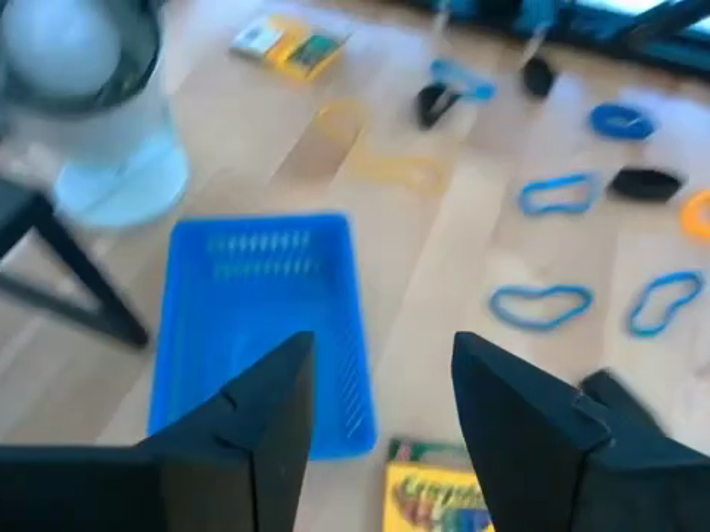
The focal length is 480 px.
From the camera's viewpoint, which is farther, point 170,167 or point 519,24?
point 519,24

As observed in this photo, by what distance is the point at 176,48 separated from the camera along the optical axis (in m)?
0.503

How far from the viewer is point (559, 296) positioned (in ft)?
1.182

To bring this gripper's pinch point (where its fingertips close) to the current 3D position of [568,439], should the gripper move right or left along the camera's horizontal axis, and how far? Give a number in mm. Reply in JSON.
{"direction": "right", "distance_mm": 21}

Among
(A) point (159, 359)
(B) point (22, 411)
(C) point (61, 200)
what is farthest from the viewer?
(C) point (61, 200)

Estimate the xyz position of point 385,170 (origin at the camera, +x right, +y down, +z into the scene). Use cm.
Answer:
(2.6, -8.4, 42.2)

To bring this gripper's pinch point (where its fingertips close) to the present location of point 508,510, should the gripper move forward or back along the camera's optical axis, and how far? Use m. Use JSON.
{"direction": "back", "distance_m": 0.030}

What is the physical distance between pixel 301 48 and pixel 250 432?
1.665 ft

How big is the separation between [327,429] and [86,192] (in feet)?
0.859

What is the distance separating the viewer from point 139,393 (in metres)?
0.300

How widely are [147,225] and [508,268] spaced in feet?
0.932

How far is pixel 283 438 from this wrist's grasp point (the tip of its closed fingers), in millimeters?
43

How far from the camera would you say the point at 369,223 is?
0.388 m

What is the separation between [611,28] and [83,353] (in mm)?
597

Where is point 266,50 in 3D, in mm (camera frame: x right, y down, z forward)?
(-92, -223, 494)

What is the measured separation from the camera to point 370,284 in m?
0.356

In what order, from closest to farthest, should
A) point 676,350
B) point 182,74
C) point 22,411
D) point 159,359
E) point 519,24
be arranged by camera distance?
point 159,359, point 22,411, point 676,350, point 182,74, point 519,24

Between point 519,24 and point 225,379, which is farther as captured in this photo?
point 519,24

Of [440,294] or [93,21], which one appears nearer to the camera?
[93,21]

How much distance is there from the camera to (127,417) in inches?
11.48

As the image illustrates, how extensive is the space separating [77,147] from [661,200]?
17.81 inches

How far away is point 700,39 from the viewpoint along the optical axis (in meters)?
0.537

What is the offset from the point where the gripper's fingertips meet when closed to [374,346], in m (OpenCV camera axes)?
(0.007, 0.035, 0.218)

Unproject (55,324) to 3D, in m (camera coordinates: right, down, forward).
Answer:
(-0.208, 0.041, 0.322)

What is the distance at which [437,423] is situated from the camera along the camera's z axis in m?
0.302

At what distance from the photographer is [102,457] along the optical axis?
1.35 inches

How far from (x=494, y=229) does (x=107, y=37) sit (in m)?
0.302
